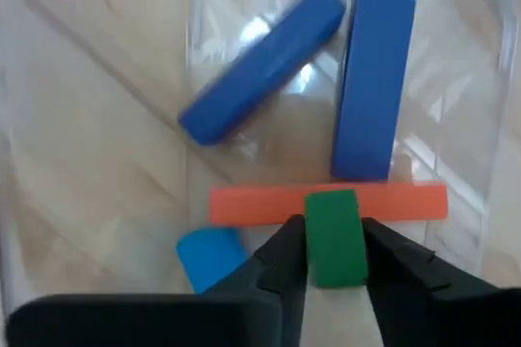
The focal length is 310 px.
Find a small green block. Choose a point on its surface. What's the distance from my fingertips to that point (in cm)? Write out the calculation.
Where the fingertips would meet: pixel (336, 229), depth ≈ 10.9 cm
Small green block: pixel (335, 236), depth ≈ 8.1 cm
Forward = object depth − fingertip depth = 8.1 − 10.9 = -2.8 cm
Right of the fingertips ≈ -0.3 cm
Down from the fingertips ≈ -0.3 cm
Straight-line distance = √(forward² + right² + down²) = √((-2.8)² + (-0.3)² + (-0.3)²) = 2.8 cm
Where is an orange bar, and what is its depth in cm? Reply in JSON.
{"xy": [402, 202], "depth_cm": 12.2}
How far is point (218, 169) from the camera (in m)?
0.149
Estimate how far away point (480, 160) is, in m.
0.153
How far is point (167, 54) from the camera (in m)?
0.140
